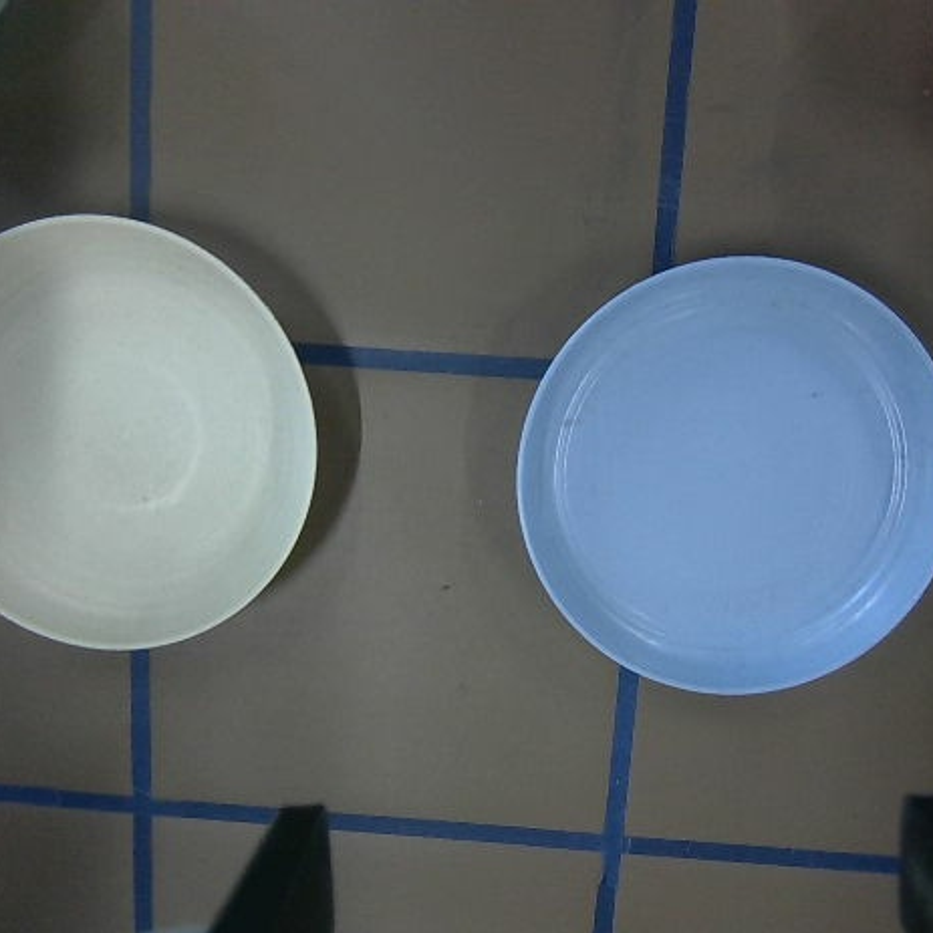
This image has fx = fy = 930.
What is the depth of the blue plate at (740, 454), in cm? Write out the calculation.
Physical size: about 20.4 cm
Edges: (739, 258), (739, 692)
Size in the image = 692 - 258 = 434 px
Depth = focal length * physical size / size in the image = 930 * 20.4 / 434 = 43.7 cm
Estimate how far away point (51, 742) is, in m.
0.484
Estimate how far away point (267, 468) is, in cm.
44.6
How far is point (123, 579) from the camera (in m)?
0.457
